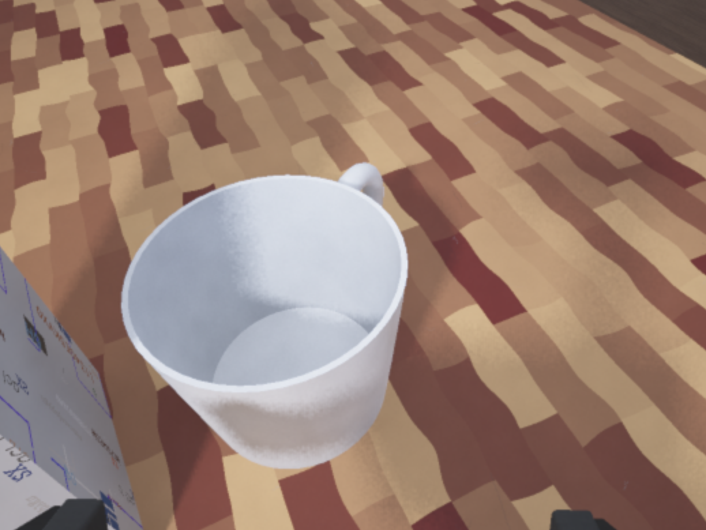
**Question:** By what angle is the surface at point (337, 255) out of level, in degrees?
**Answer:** 83

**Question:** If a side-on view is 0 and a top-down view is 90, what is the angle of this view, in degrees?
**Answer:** 48

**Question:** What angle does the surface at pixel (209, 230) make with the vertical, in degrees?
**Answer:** 6

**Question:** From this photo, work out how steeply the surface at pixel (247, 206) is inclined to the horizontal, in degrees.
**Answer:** 84

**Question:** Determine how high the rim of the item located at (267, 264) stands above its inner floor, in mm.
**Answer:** 71

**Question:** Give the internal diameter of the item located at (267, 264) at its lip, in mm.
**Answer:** 89

